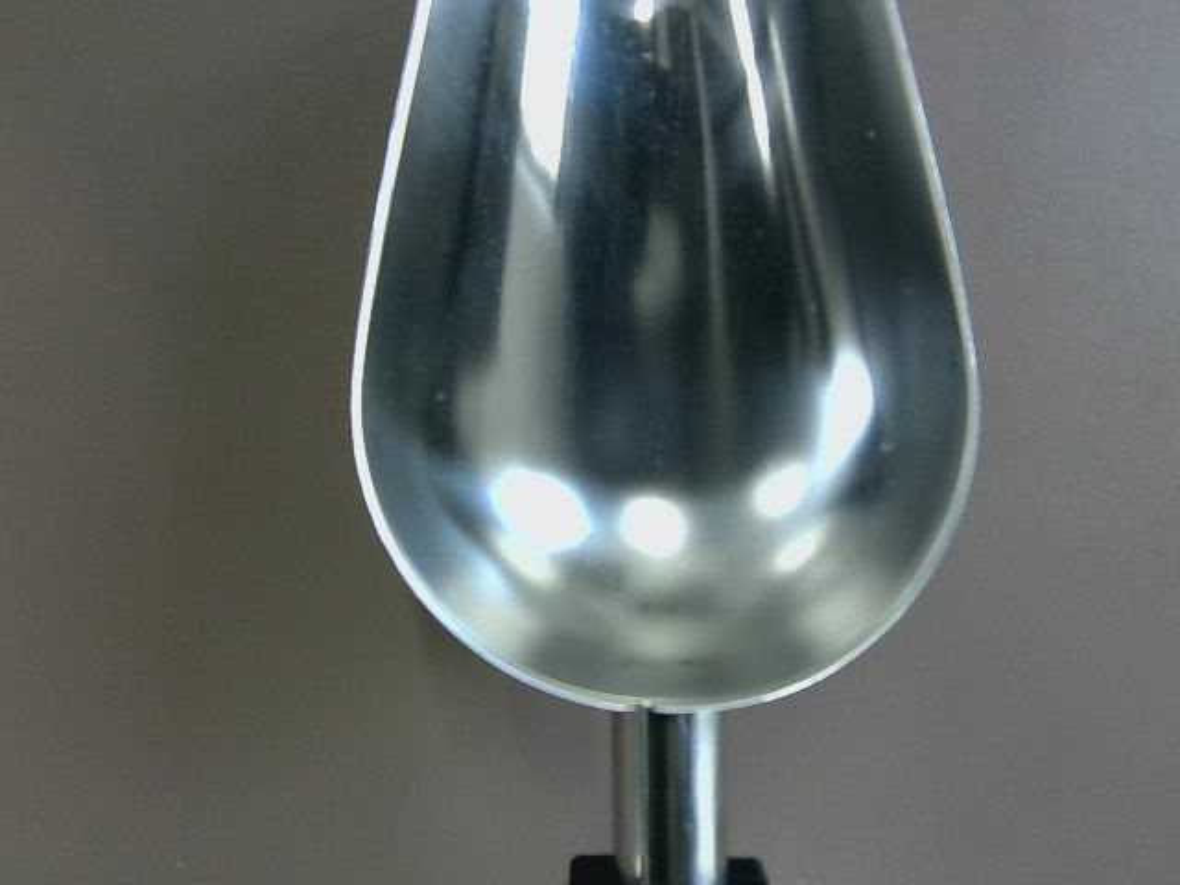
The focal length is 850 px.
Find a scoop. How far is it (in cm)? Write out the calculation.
Position in the image: (666, 401)
Edges: (354, 442), (974, 442)
Apparent span = 974 − 354 = 620 px
Real span ≈ 11.7 cm
Depth = focal length × real span / apparent span = 850 × 11.7 / 620 = 16.0 cm
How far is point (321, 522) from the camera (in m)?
0.19
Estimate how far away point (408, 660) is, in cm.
19.5
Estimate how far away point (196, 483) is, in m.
0.19
